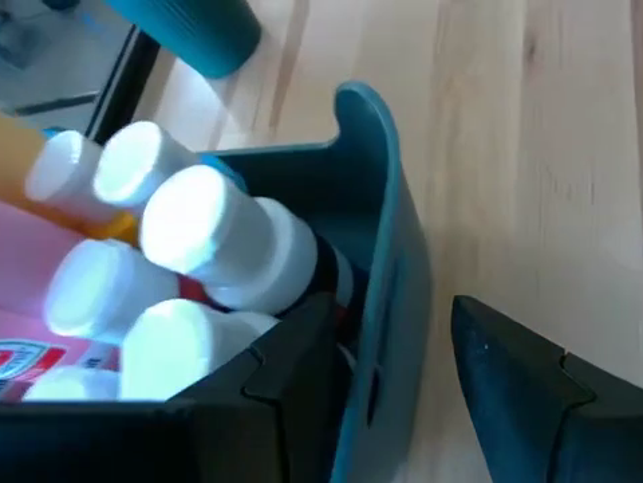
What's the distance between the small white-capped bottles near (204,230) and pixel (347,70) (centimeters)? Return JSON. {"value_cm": 18.0}
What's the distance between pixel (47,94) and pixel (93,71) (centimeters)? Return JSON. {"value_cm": 35.6}
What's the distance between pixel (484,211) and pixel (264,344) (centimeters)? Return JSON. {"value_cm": 13.2}
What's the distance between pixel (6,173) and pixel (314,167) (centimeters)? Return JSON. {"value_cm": 10.5}
